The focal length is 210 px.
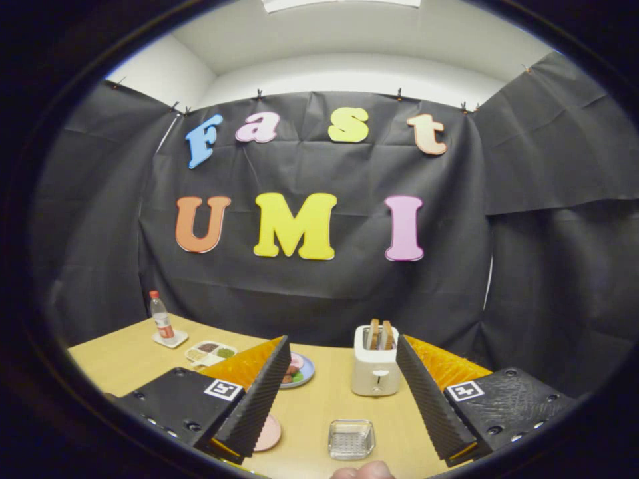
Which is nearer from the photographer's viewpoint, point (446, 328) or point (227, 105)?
point (446, 328)

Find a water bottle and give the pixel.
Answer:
[162, 319]

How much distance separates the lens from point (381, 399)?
36.8 cm

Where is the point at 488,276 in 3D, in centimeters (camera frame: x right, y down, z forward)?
(71.9, 18.3, 69.5)

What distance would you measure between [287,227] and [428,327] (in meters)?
0.776

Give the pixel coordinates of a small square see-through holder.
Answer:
(351,439)

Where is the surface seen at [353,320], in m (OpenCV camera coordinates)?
(0.129, 0.382, 0.810)

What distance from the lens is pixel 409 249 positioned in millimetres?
805

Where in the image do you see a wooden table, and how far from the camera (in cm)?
(321,400), 38.5 cm

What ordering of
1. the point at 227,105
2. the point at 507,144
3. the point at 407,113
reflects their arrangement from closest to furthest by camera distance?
the point at 507,144 < the point at 407,113 < the point at 227,105

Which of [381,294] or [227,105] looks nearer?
[381,294]

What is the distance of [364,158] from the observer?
0.854 metres

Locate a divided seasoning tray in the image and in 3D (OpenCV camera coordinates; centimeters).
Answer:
(210, 350), at (-37.7, 41.2, 54.6)

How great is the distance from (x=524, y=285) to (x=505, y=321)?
7.53 inches

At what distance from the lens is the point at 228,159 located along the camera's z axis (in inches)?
35.80

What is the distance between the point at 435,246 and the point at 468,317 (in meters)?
0.406

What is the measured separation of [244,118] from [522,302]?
5.183ft

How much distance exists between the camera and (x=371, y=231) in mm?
835

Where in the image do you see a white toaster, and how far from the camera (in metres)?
(375, 370), 0.366 metres

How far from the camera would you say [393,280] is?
80.8cm

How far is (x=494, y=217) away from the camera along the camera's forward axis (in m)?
0.695

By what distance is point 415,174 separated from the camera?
814 mm

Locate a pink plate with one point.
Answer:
[269, 434]
